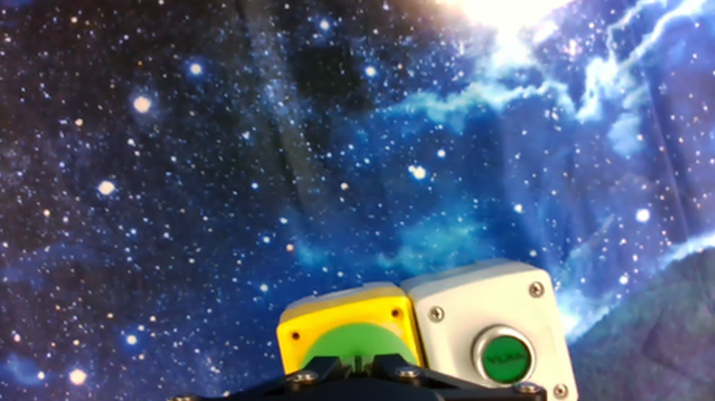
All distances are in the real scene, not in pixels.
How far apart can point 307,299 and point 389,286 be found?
0.05m

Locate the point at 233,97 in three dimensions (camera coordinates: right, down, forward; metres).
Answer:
(-0.075, -0.062, 0.356)

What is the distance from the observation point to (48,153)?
1.146ft

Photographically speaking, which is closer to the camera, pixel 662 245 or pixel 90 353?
pixel 90 353

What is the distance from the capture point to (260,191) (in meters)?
0.36

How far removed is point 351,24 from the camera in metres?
0.36

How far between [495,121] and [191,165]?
0.616ft

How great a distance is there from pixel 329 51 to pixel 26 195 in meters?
0.20

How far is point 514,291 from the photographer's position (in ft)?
0.96

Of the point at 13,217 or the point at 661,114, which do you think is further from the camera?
the point at 661,114

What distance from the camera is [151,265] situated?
352 millimetres

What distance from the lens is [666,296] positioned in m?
0.37

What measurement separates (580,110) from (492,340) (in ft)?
0.55

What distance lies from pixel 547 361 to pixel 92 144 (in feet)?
0.93

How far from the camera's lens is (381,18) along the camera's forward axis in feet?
1.19

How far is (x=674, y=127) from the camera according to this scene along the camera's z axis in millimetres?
373

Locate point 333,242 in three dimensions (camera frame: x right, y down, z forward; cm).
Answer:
(-1.5, 2.6, 35.9)

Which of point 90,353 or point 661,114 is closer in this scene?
point 90,353

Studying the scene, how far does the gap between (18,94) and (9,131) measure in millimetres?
23

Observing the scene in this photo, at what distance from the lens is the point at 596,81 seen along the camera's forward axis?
0.37 metres

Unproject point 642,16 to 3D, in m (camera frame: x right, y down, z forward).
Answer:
(0.179, -0.115, 0.372)
